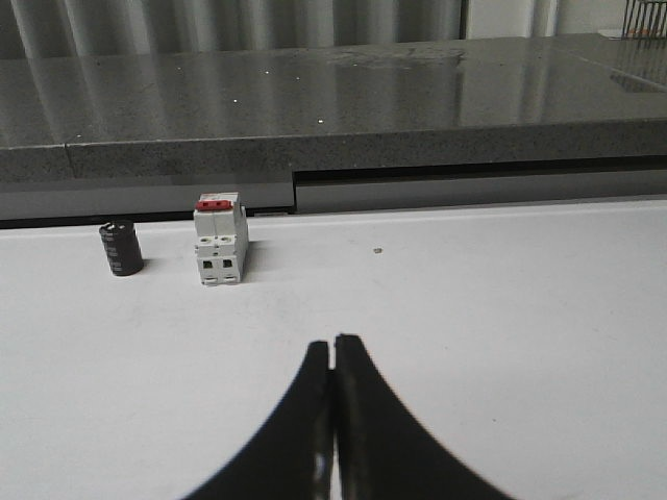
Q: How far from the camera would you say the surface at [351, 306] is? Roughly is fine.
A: It's about 0.43 metres away.
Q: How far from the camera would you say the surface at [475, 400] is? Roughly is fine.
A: It's about 0.34 metres away.
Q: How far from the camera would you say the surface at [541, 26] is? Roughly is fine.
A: It's about 1.06 metres away.
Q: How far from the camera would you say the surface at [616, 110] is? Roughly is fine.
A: It's about 0.55 metres away.
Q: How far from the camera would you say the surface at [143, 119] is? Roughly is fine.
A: It's about 0.60 metres away.
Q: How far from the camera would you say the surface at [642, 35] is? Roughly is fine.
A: It's about 1.00 metres away.
